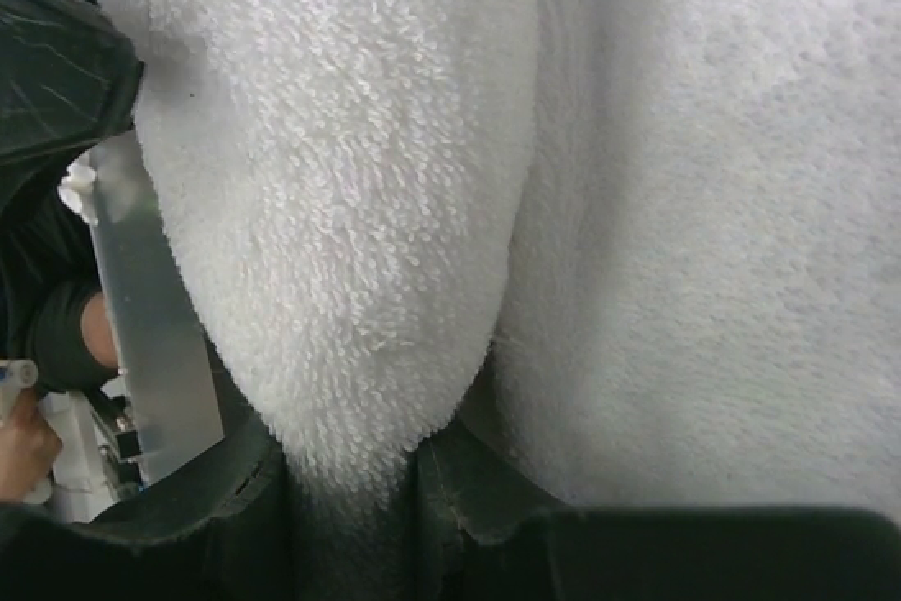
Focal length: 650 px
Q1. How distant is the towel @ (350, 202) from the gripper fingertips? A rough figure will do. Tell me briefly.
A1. Distance from the claw tips to the towel @ (350, 202) is estimated at 0.07 metres.

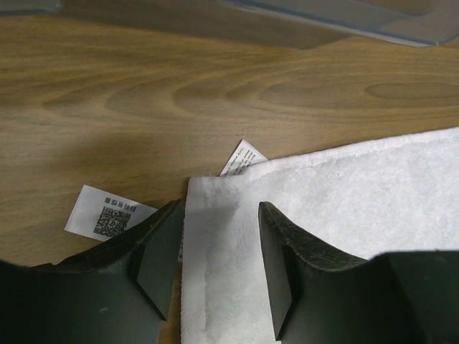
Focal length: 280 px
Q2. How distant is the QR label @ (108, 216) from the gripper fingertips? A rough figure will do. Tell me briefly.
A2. Distance from the claw tips to the QR label @ (108, 216) is estimated at 0.06 metres.

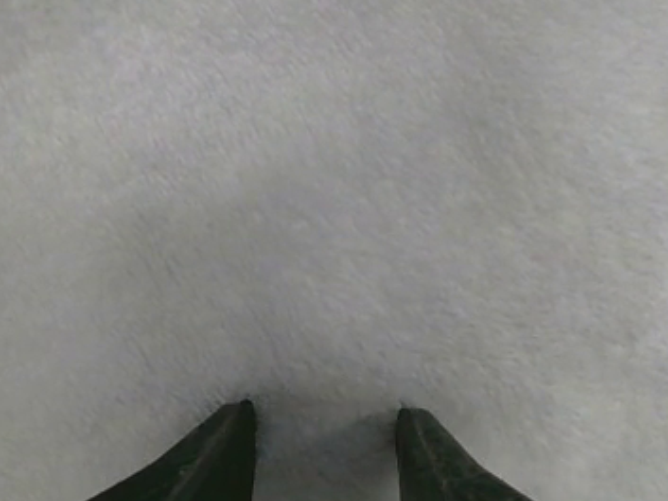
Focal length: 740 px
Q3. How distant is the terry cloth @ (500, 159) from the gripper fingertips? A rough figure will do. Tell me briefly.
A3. Distance from the claw tips to the terry cloth @ (500, 159) is estimated at 0.06 metres.

